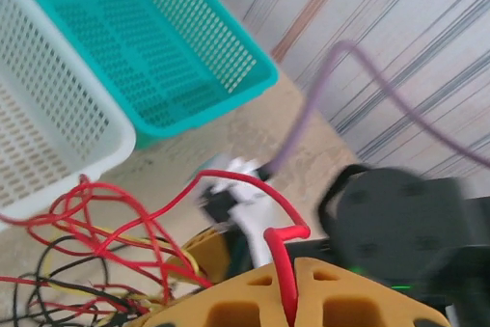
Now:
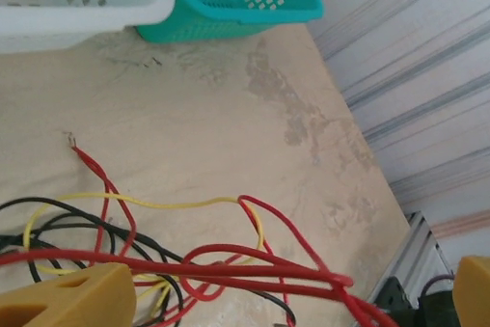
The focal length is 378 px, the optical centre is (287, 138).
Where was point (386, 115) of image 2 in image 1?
[375, 131]
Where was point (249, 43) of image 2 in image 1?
[228, 113]
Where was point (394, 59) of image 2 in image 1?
[368, 81]
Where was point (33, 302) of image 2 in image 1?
on the gripper
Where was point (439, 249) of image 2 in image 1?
hidden
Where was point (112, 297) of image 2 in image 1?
on the gripper
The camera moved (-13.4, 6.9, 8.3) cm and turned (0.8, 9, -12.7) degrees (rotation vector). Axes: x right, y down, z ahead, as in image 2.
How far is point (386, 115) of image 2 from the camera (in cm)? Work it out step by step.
Match in image 1: (375, 131)
Lens distortion: small
Corrected for the turn = (375, 131) rotated by (-0.8, -9, 12.7) degrees = (313, 149)
Shift in x = 313 − 386 = -73 px
Pixels from centre = 313 − 287 = 26 px
Depth = (focal length × move right − pixels from centre × move ahead) / shift = (378 × (-13.4) − 26 × 8.3) / (-73) = (-5065.2 − 215.8) / (-73) = -5281 / (-73) = 72.3 cm
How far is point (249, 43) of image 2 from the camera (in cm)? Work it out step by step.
Match in image 1: (228, 113)
Lens distortion: small
Corrected for the turn = (228, 113) rotated by (-0.8, -9, 12.7) degrees = (172, 98)
Shift in x = 172 − 249 = -77 px
Pixels from centre = 172 − 287 = -115 px
Depth = (focal length × move right − pixels from centre × move ahead) / shift = (378 × (-13.4) − (-115) × 8.3) / (-77) = (-5065.2 − (-954.5)) / (-77) = -4110.7 / (-77) = 53.4 cm
